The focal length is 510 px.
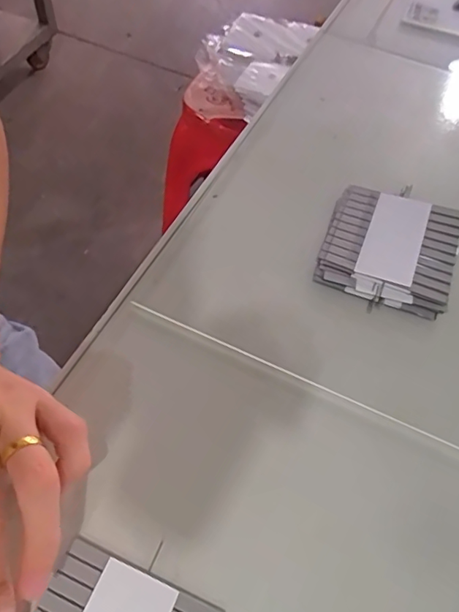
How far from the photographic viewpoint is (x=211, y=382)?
0.953 feet

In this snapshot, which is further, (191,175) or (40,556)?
(191,175)

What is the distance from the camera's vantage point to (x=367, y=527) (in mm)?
251

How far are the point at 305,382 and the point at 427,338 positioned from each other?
8.9 centimetres

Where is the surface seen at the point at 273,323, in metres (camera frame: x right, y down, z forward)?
(0.027, 0.010, 0.307)

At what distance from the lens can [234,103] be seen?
88.9 centimetres

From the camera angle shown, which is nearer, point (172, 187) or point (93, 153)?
point (172, 187)

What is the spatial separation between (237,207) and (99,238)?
3.351ft

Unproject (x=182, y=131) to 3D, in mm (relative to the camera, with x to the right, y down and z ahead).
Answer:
(-90, -333, 965)

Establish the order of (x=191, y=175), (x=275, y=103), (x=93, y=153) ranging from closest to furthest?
(x=275, y=103) < (x=191, y=175) < (x=93, y=153)

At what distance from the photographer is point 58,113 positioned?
1595 mm

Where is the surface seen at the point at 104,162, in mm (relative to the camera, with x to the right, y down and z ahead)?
(-363, -418, 1476)

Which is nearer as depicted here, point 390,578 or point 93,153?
point 390,578

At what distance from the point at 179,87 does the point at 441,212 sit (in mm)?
1476

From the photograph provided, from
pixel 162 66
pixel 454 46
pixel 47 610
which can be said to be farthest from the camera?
pixel 162 66

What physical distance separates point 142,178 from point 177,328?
3.923ft

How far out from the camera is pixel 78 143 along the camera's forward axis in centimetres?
153.2

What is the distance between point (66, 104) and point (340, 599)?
1688 mm

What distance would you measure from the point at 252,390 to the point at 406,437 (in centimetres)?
8.8

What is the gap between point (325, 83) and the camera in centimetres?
42.4

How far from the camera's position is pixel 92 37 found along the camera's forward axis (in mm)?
1815

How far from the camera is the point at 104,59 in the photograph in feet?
5.72

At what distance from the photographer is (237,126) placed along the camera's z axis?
34.41 inches
